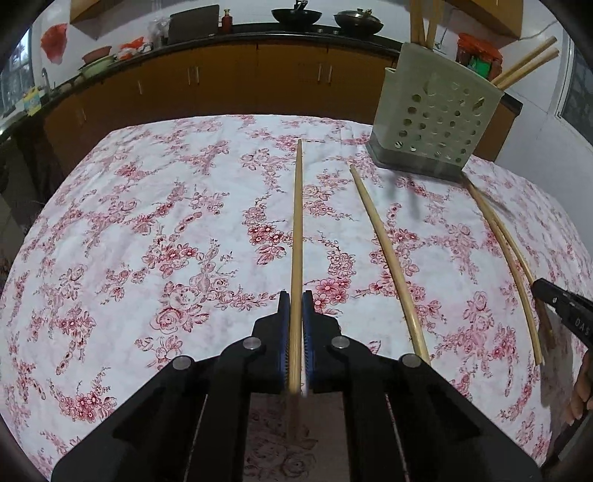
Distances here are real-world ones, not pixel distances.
* **range point 286,82 to point 206,223:** 127 cm
* **farther from lens, point 231,354 or point 421,346:** Point 421,346
* **point 180,297 observed depth:** 13 cm
* **measured depth of point 286,82:** 108 cm
* **point 164,90 camera distance:** 103 cm
* **depth at point 206,223:** 16 cm
* **camera depth of point 402,148:** 22 cm
